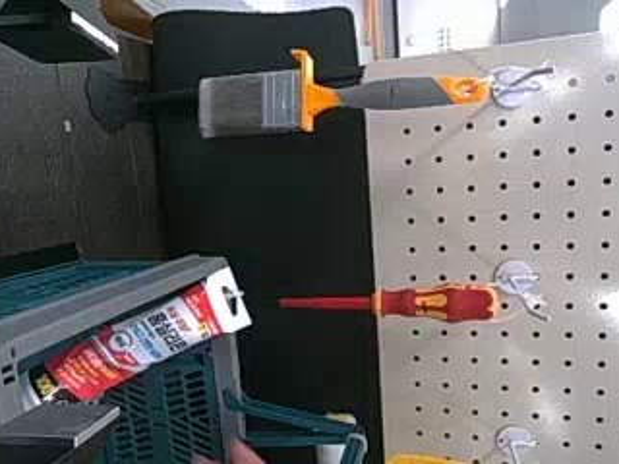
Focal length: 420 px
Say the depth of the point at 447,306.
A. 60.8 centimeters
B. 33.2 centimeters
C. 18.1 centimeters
B. 33.2 centimeters

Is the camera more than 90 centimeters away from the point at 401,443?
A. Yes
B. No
B. No

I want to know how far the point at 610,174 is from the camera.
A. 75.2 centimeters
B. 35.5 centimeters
B. 35.5 centimeters

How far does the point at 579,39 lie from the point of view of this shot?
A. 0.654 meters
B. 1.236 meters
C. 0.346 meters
C. 0.346 meters

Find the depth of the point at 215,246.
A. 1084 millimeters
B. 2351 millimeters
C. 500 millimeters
C. 500 millimeters

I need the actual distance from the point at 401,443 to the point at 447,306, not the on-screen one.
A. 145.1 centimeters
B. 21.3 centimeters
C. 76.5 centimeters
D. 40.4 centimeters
B. 21.3 centimeters

